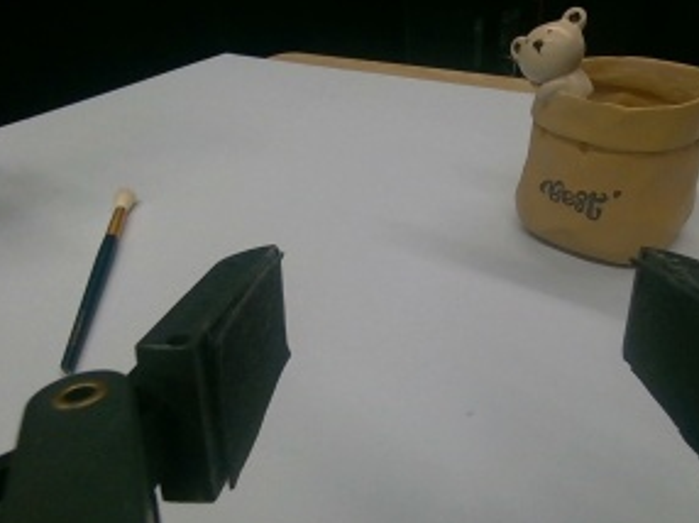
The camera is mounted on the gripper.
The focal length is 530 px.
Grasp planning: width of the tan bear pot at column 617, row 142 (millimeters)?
73 millimeters.

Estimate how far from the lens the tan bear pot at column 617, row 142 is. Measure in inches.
8.5 inches.

